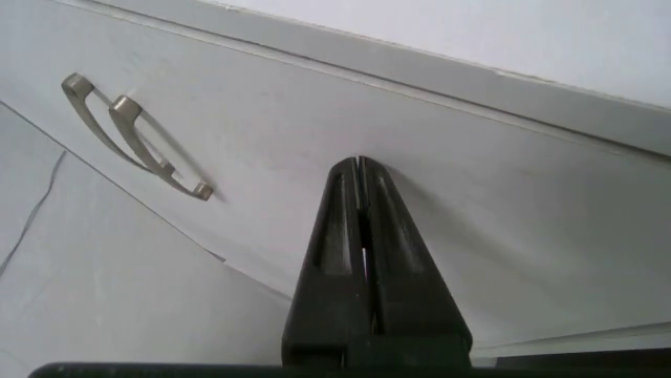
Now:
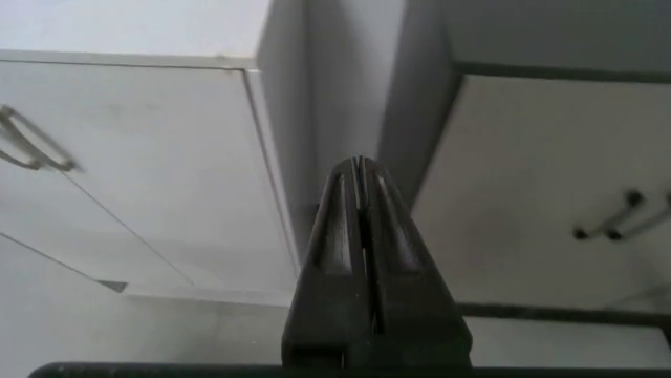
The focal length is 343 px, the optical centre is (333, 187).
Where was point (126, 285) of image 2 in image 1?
[240, 270]
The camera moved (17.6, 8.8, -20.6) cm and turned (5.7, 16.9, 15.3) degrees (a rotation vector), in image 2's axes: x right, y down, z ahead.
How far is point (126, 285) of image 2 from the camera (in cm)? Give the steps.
In image 1: (240, 270)
Lens distortion: small
With the camera's turn undone = (240, 270) rotated by (-5.7, -16.9, -15.3) degrees = (150, 361)
Disparity in y = 361 - 285 = 76 px
Pixels from centre = 361 - 187 = 174 px
Depth = (focal length * move down - pixels from centre * move ahead) / disparity = (343 * 8.8 - 174 * (-20.6)) / 76 = (3018.4 - (-3584.4)) / 76 = 6602.8 / 76 = 86.9 cm
